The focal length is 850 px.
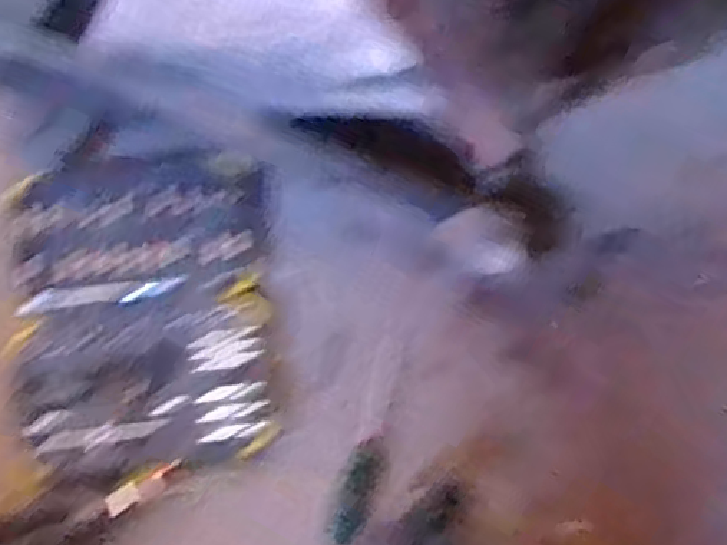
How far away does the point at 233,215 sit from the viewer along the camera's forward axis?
86.6cm

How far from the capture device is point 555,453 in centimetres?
81.9

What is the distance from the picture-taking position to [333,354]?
0.837 m

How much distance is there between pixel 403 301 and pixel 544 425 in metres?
0.183

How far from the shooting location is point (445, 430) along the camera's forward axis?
820mm

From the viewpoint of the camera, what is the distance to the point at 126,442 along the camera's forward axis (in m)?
0.803

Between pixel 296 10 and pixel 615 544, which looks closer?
pixel 296 10

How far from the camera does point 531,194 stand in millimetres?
852

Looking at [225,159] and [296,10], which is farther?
[225,159]

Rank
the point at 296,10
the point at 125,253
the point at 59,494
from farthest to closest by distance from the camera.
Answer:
the point at 125,253
the point at 59,494
the point at 296,10

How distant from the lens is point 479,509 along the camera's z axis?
0.797m

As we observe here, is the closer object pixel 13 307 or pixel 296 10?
pixel 296 10

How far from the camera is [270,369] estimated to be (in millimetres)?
831

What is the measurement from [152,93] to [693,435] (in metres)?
0.615

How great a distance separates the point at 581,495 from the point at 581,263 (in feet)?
0.765

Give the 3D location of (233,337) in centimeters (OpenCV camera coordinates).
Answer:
(-12.9, 6.4, 83.8)

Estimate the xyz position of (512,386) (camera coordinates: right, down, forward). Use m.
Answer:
(0.148, 0.113, 0.842)

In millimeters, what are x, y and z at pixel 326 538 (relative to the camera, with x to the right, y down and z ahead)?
(-35, 249, 793)

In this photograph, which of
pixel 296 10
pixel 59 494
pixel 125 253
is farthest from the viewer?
pixel 125 253

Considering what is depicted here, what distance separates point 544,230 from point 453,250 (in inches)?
3.79

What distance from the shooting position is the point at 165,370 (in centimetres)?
82.7

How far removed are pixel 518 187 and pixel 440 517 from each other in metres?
0.329

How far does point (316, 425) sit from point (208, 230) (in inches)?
8.92
